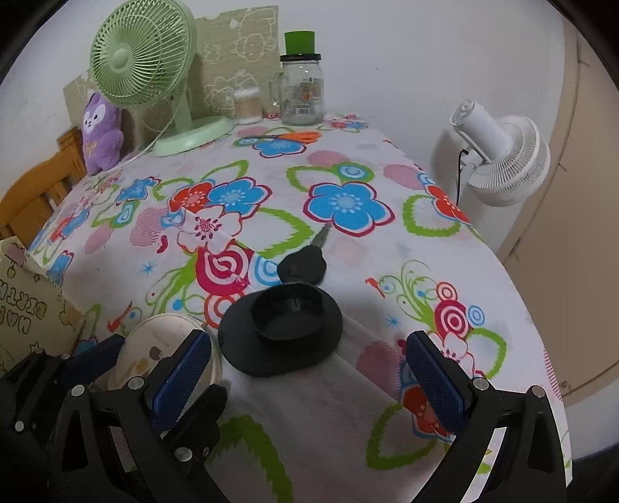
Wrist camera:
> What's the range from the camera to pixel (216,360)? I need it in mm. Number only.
118
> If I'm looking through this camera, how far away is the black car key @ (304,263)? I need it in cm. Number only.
15.8
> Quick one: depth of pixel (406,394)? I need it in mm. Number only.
105
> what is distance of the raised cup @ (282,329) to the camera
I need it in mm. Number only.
124
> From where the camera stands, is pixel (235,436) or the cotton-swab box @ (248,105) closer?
pixel (235,436)
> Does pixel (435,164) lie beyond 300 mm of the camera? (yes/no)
yes
